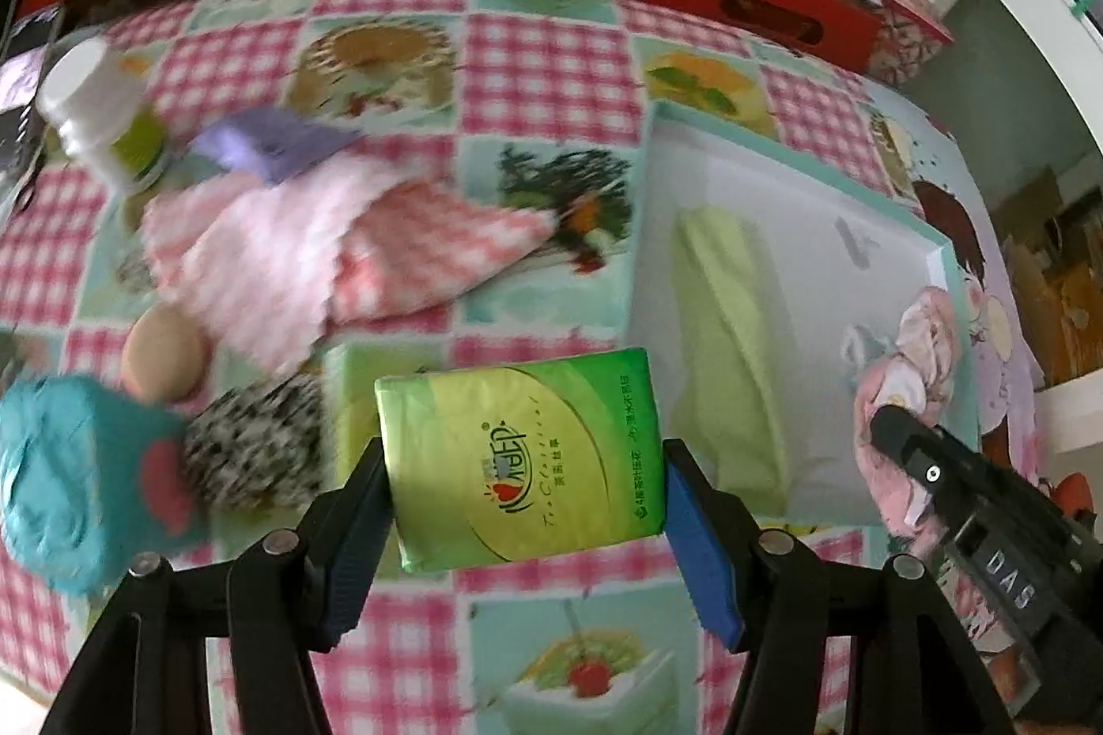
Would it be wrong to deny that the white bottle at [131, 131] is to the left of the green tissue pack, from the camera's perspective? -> yes
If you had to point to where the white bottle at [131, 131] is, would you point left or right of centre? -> left
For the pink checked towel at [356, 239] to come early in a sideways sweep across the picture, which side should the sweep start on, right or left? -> left
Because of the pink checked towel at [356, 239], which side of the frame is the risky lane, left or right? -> left
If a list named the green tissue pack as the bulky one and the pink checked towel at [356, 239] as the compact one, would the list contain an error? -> yes
